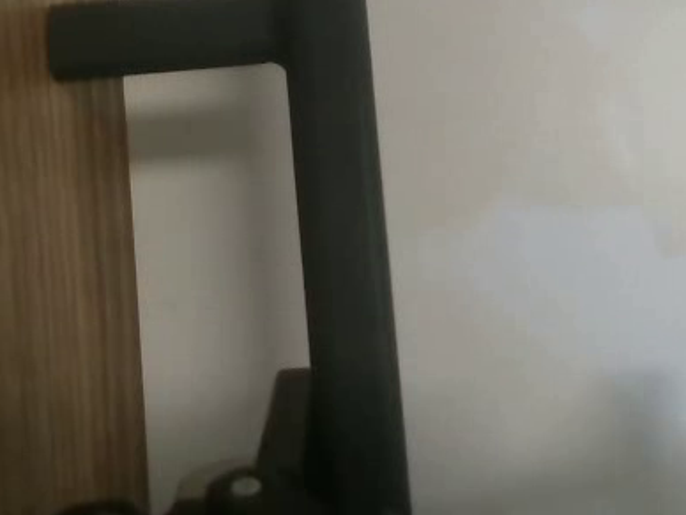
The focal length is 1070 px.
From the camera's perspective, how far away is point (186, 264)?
0.829ft

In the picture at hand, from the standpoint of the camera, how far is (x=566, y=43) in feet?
0.82

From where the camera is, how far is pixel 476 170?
250 millimetres

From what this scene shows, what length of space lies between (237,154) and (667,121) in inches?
3.99

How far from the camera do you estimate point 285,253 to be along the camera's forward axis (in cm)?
25.2

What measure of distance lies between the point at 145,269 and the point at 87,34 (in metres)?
0.09

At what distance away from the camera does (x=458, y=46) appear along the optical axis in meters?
0.25

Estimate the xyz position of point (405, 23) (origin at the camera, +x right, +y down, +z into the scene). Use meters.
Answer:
(0.015, -0.056, 0.252)

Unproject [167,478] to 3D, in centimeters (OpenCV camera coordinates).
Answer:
(-4.0, 5.1, 25.1)

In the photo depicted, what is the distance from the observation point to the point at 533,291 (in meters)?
0.25

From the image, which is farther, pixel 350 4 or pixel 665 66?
pixel 665 66

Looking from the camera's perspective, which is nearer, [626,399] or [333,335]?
[333,335]

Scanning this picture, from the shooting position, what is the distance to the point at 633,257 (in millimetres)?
249

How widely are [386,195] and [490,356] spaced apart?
45mm

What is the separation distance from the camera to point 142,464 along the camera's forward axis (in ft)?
0.78

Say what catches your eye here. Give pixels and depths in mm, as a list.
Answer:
- black handle (335, 190): 163 mm
